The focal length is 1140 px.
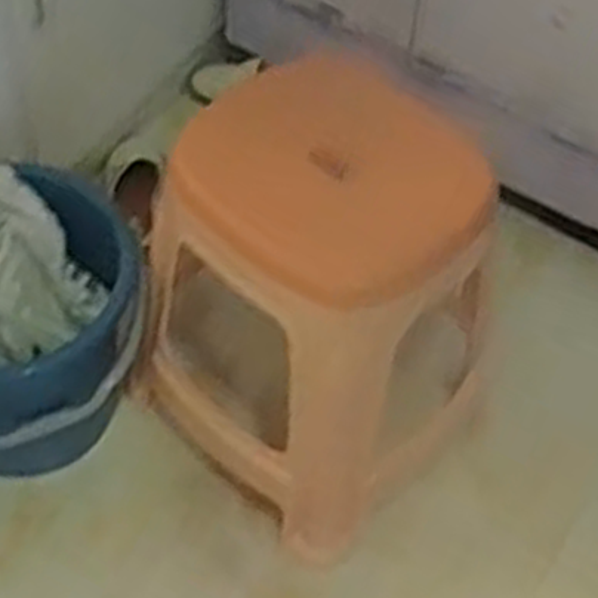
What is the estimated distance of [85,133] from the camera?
177.0cm

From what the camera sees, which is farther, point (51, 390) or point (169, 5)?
point (169, 5)

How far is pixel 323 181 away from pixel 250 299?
16.0cm

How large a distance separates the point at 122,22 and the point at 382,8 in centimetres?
40.1

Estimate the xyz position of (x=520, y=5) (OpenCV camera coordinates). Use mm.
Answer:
(306, -407, 1566)

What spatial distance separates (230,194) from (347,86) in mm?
180

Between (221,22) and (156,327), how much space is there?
29.01 inches

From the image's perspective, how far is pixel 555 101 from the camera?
1638 mm

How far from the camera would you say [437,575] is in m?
1.52

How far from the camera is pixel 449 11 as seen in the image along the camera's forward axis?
1632 mm

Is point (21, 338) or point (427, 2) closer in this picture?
point (21, 338)

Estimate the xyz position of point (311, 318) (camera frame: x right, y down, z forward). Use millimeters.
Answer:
(14, 22, 1303)

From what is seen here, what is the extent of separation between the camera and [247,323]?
1825mm

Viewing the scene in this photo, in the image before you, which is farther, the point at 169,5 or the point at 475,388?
the point at 169,5

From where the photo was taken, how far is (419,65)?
1793 millimetres

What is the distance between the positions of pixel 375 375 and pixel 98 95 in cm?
71.6

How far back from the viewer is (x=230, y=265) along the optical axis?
1.30 meters

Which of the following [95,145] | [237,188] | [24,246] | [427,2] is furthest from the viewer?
[95,145]

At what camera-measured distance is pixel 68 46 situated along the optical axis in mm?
1588

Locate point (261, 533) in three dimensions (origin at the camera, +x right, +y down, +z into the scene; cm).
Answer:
(-5.0, 30.7, 151.6)

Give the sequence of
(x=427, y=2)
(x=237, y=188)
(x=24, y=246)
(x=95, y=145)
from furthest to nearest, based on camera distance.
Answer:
1. (x=95, y=145)
2. (x=427, y=2)
3. (x=24, y=246)
4. (x=237, y=188)

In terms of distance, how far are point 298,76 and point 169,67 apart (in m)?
0.70

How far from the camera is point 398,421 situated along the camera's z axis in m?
1.50
